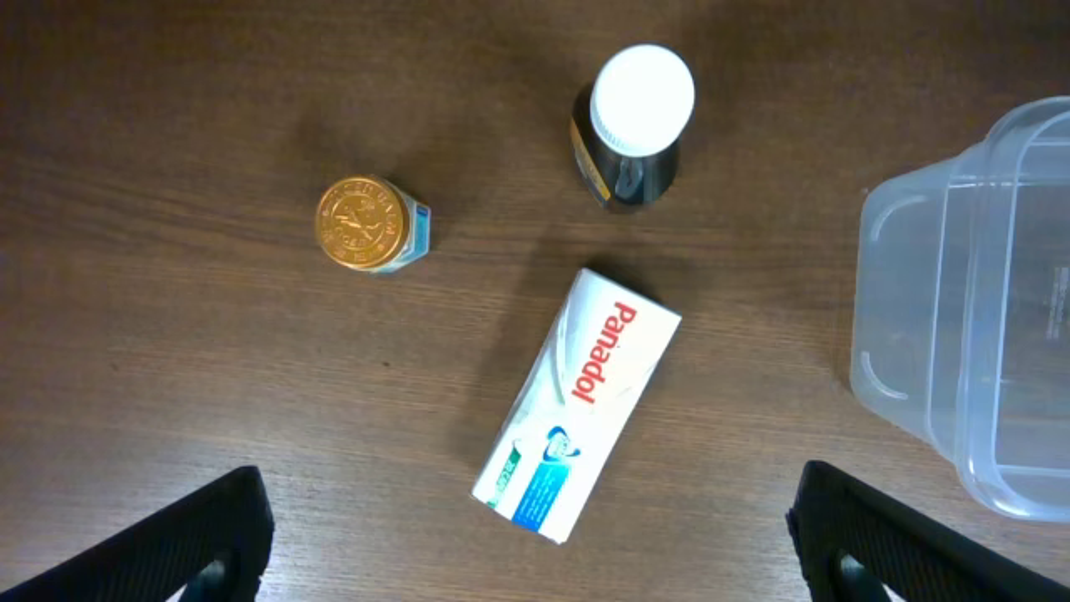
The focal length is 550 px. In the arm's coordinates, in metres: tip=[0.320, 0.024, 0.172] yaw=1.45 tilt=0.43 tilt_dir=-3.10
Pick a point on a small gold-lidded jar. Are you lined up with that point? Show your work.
Small gold-lidded jar: pixel (373, 223)
Spot straight below the gripper: (560, 364)
Offset right in the image ≈ -0.078 m
Offset up in the image ≈ 0.061 m
Image right, in the arm's axes = (cos(yaw), sin(yaw)) = (cos(1.45), sin(1.45)) = (0.121, 0.993)
Image up, in the arm's axes = (-sin(yaw), cos(yaw)) = (-0.993, 0.121)
Move = offset right × image right + offset up × image up = -0.078 × (0.121, 0.993) + 0.061 × (-0.993, 0.121) = (-0.070, -0.070) m
New position = tip + move = (0.320, 0.024) + (-0.070, -0.070) = (0.250, -0.046) m
Length of the move = √((-0.070)² + (-0.070)²) = 0.099 m
Lined up (within 0.02 m)? 0.099 ≥ 0.02, so no
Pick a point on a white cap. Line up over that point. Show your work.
White cap: pixel (644, 84)
Spot straight below the gripper: (560, 364)
Offset right in the image ≈ 0.027 m
Offset up in the image ≈ 0.096 m
Image right, in the arm's axes = (cos(yaw), sin(yaw)) = (cos(1.45), sin(1.45)) = (0.121, 0.993)
Image up, in the arm's axes = (-sin(yaw), cos(yaw)) = (-0.993, 0.121)
Move = offset right × image right + offset up × image up = 0.027 × (0.121, 0.993) + 0.096 × (-0.993, 0.121) = (-0.092, 0.038) m
New position = tip + move = (0.320, 0.024) + (-0.092, 0.038) = (0.228, 0.062) m
Length of the move = √((-0.092)² + 0.038²) = 0.100 m
Lined up before moving (within 0.02 m)? 0.100 ≥ 0.02, so no
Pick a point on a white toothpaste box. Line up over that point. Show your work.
White toothpaste box: pixel (611, 333)
Spot straight below the gripper: (560, 364)
Offset right in the image ≈ 0.022 m
Offset up in the image ≈ 0.014 m
Image right, in the arm's axes = (cos(yaw), sin(yaw)) = (cos(1.45), sin(1.45)) = (0.121, 0.993)
Image up, in the arm's axes = (-sin(yaw), cos(yaw)) = (-0.993, 0.121)
Move = offset right × image right + offset up × image up = 0.022 × (0.121, 0.993) + 0.014 × (-0.993, 0.121) = (-0.011, 0.024) m
New position = tip + move = (0.320, 0.024) + (-0.011, 0.024) = (0.309, 0.048) m
Length of the move = √((-0.011)² + 0.024²) = 0.026 m
Lined up before moving (within 0.02 m)? 0.026 ≥ 0.02, so no
